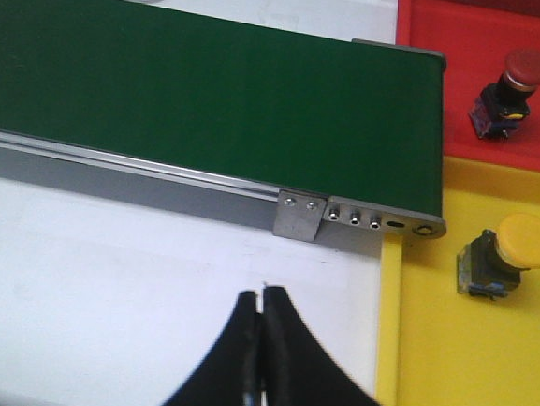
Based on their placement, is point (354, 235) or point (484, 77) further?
point (484, 77)

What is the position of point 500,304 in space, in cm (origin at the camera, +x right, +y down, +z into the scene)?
(17.4, 7.6, 35.6)

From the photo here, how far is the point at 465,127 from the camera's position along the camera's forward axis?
44.0 cm

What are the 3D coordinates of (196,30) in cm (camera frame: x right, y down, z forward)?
(-6.1, -14.2, 37.9)

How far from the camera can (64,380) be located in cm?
31.0

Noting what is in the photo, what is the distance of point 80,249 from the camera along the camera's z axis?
0.355m

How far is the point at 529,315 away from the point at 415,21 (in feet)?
1.057

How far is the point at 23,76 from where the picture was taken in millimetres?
343

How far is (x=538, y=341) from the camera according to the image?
13.56 inches

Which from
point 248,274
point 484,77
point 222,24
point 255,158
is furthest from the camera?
point 484,77

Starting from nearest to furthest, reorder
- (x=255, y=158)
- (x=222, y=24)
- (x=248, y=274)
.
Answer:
(x=255, y=158) → (x=248, y=274) → (x=222, y=24)

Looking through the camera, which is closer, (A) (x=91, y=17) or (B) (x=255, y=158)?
(B) (x=255, y=158)

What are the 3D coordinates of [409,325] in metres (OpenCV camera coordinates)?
(0.102, 0.090, 0.343)

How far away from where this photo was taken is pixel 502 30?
0.510 metres

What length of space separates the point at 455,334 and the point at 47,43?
0.381 metres

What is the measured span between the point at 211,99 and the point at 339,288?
0.173 meters

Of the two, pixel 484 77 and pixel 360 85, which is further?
pixel 484 77

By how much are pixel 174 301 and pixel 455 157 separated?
0.252 m

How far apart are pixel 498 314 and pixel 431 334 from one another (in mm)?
55

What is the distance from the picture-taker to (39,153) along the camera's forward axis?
32.8 cm

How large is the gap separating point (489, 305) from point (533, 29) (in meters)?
0.334

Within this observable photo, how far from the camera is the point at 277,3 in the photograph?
508 millimetres

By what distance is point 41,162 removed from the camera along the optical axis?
0.391 m
